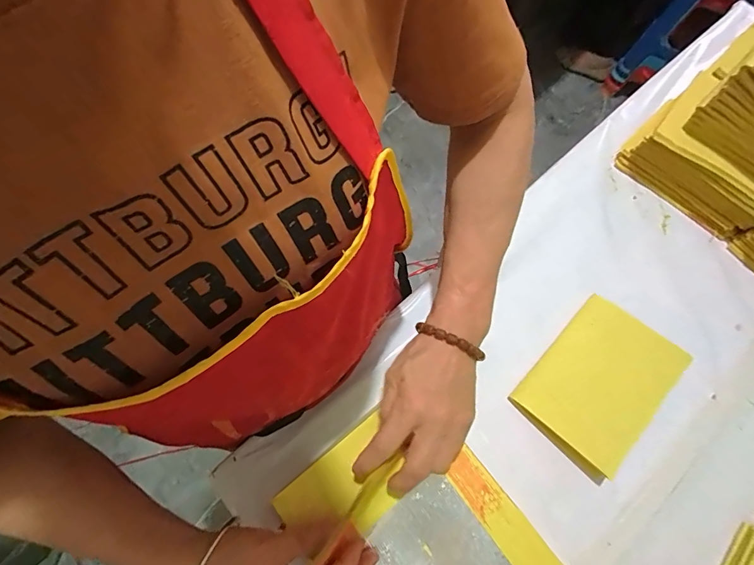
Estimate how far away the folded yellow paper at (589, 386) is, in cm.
41.6
